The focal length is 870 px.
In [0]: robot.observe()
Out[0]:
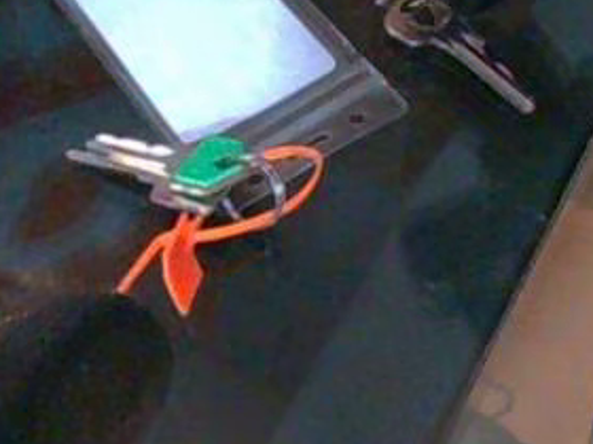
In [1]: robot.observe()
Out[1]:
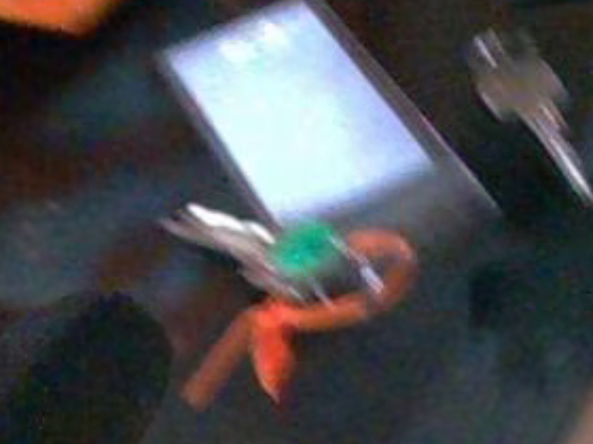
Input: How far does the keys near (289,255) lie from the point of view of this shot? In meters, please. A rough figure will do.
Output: 0.23
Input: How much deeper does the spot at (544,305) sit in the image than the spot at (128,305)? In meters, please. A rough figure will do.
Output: 0.14
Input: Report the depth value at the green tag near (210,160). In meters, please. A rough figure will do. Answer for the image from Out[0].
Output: 0.23
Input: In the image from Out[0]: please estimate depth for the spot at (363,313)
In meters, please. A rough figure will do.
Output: 0.23
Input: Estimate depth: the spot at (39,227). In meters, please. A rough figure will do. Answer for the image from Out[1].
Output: 0.27
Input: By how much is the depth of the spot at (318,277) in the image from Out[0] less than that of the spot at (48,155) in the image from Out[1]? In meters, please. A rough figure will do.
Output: 0.05
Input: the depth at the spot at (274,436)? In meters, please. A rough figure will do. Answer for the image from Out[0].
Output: 0.21
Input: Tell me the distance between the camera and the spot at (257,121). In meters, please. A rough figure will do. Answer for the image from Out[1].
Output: 0.27
